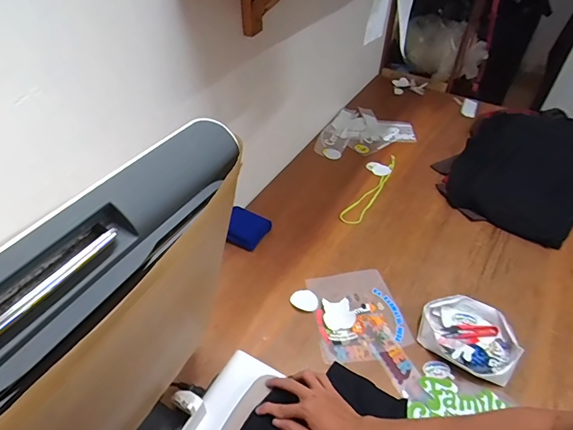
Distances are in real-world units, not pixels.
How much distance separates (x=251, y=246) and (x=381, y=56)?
1.057 meters

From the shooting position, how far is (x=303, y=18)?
110.7 cm

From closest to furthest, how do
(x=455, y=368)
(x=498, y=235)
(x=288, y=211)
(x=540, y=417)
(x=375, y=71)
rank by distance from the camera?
(x=540, y=417), (x=455, y=368), (x=498, y=235), (x=288, y=211), (x=375, y=71)

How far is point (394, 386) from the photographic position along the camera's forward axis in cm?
77.4

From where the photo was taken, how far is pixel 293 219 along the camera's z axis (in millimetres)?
1319

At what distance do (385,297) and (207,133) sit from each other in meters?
0.670

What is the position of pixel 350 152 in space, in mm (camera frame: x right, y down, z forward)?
(218, -213, 1339)

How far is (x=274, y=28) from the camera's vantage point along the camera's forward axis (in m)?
1.179

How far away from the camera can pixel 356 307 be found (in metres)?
0.901

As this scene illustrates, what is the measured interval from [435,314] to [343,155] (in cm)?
63.6

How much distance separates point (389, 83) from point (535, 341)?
119.1 centimetres

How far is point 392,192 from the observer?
3.933ft

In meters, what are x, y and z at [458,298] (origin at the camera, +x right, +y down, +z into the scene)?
(0.386, 0.188, 0.879)

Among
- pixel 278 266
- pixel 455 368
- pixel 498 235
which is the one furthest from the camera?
pixel 498 235

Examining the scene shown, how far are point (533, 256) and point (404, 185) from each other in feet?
1.310

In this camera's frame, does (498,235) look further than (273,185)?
No

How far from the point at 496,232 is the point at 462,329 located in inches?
14.61

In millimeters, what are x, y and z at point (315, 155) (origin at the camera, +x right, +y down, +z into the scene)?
(99, -202, 1330)

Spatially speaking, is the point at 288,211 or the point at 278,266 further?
the point at 288,211

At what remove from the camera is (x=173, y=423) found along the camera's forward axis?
63.7cm

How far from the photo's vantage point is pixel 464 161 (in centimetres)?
137.7

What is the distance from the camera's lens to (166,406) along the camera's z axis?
64.4 centimetres

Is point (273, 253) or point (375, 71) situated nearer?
point (273, 253)
